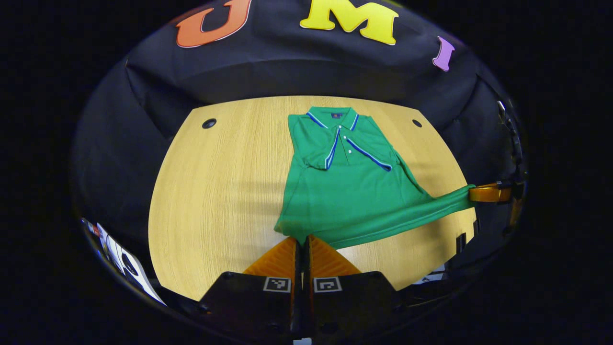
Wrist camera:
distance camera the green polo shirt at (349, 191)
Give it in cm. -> About 31.4 centimeters.
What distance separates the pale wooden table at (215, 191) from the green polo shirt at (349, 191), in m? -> About 0.299 meters.
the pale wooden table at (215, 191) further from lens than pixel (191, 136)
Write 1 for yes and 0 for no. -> 0
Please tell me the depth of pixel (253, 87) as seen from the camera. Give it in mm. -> About 448 millimeters.
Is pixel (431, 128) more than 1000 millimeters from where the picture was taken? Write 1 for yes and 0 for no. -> 0
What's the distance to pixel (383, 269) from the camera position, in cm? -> About 21.7 centimeters.
